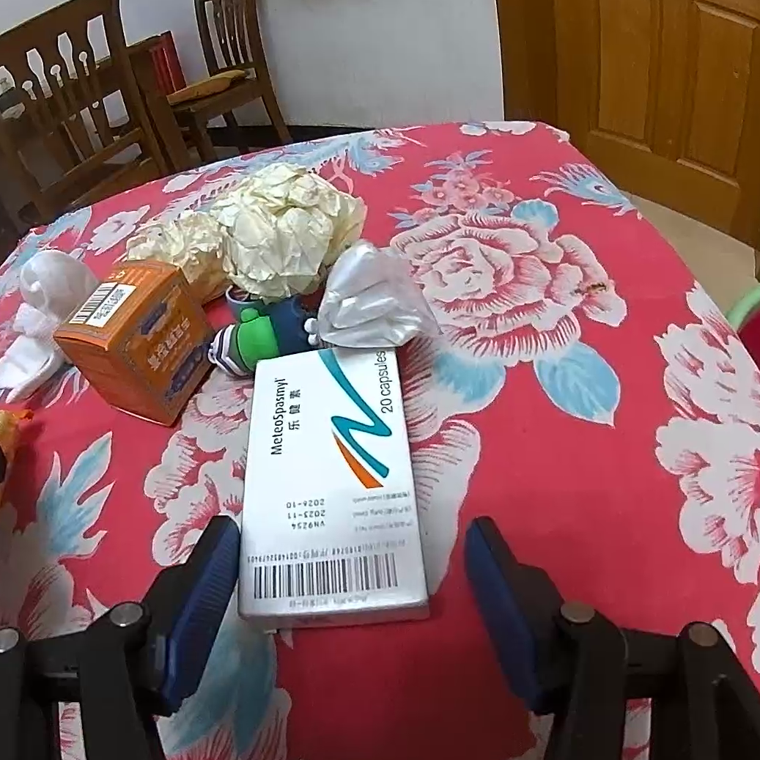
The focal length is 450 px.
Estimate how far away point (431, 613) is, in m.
0.116
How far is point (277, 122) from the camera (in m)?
1.566
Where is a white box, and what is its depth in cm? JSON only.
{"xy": [329, 507], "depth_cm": 12.1}
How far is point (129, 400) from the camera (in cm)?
16.7
